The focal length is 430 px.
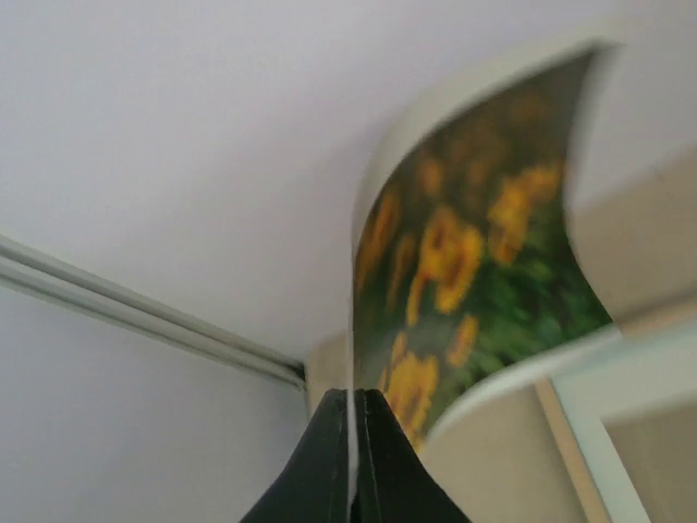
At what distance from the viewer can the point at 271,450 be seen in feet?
1.81

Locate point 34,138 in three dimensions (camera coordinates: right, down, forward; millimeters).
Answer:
(-229, -90, 306)

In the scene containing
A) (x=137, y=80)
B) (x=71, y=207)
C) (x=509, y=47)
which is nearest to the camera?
(x=137, y=80)

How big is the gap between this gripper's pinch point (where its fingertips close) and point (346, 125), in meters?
0.28

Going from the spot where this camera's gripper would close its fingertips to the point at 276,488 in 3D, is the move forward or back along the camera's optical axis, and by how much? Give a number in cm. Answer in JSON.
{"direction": "back", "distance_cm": 3.8}

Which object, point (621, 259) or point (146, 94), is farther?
point (621, 259)

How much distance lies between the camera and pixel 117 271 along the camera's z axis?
430mm

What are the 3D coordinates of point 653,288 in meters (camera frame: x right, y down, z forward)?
(0.278, 0.023, 0.386)

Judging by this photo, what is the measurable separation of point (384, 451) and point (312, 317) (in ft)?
1.62

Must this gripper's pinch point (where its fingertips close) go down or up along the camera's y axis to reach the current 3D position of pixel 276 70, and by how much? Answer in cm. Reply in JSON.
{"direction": "up", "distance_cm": 16.8}

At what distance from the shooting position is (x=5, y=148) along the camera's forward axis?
0.31 meters

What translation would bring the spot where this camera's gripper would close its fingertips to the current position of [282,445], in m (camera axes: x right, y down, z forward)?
(-0.092, 0.212, 0.477)

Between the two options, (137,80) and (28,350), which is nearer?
(137,80)

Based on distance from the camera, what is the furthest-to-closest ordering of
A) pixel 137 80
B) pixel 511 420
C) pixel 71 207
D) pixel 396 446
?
pixel 511 420 > pixel 71 207 > pixel 137 80 > pixel 396 446

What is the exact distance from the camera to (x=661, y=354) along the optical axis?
0.36m

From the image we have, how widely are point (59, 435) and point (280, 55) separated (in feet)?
1.17

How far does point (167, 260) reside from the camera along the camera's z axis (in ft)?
1.41

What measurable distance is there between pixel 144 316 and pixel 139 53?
0.29 metres

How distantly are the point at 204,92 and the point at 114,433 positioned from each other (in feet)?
1.05

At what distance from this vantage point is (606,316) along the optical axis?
1.305ft

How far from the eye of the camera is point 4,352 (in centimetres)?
35.3

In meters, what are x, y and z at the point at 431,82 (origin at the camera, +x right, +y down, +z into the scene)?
(0.062, -0.137, 0.322)

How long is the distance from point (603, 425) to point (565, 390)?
1.59 inches

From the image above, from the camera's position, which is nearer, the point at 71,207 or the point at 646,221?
the point at 71,207

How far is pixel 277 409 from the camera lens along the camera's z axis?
0.60 m

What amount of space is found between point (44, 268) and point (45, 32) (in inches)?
8.84

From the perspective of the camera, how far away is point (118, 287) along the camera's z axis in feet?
1.46
